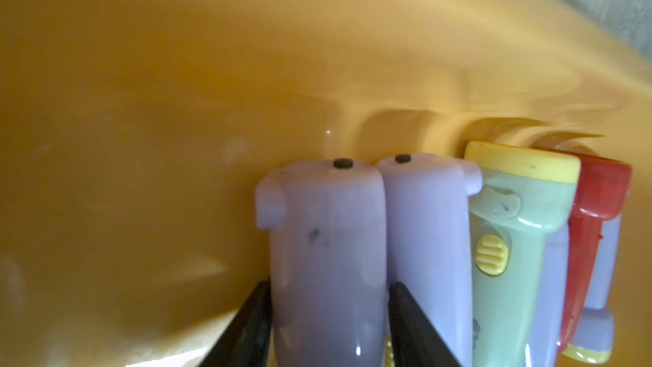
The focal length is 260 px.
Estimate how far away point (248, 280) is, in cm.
9.6
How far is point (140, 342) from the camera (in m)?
0.08
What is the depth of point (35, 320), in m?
0.07
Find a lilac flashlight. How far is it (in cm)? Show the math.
Pixel: (327, 238)
Edge pixels: (271, 275), (385, 274)
Span in the image = sqrt((385 - 271)**2 + (275 - 274)**2) = 114 px
Physical span ~ 3.5 cm
Distance = focal length * physical span / span in the image = 260 * 3.5 / 114 = 8.0 cm
